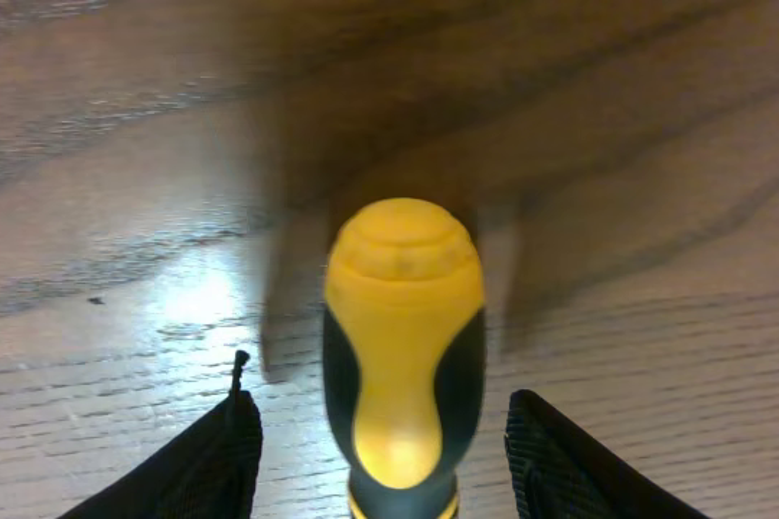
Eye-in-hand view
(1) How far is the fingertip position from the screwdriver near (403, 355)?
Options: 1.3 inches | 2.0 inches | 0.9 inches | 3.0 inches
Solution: 1.3 inches
